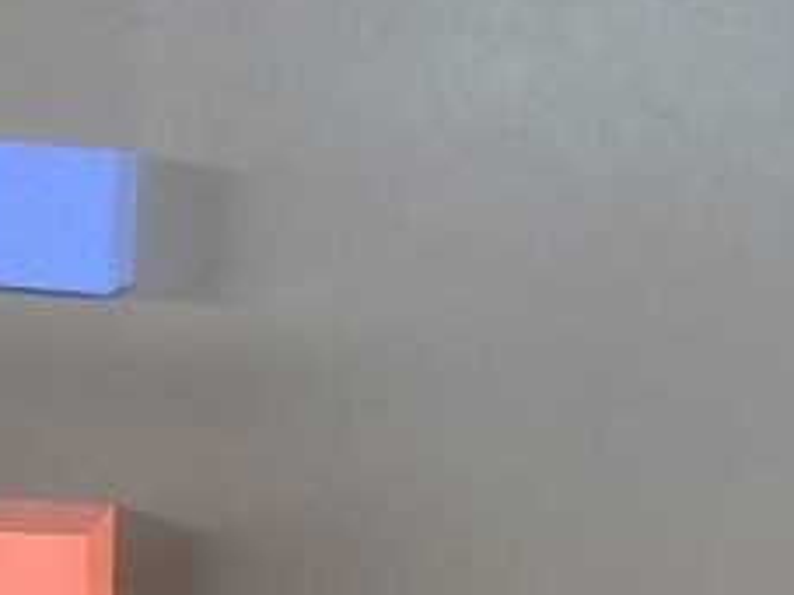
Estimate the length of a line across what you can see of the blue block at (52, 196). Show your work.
True size ≈ 5.9 cm
Opposite edges: (48, 288), (55, 145)
Apparent size = sqrt((55 - 48)^2 + (288 - 145)^2) = 143 px
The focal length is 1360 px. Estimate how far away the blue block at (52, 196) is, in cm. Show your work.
Depth = focal length * true size / apparent size = 1360 * 5.9 / 143 = 56.1 cm
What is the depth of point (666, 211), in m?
0.622
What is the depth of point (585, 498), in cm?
65.0
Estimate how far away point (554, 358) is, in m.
0.636
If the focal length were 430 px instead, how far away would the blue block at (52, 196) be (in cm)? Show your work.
Depth = focal length * true size / apparent size = 430 * 5.9 / 143 = 17.7 cm
